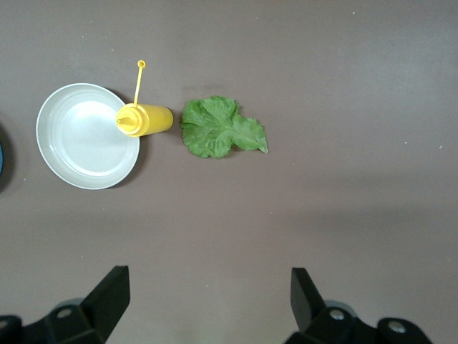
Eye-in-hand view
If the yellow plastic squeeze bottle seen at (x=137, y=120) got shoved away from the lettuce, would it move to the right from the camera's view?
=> no
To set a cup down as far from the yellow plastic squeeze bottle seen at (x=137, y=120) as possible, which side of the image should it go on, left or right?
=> right
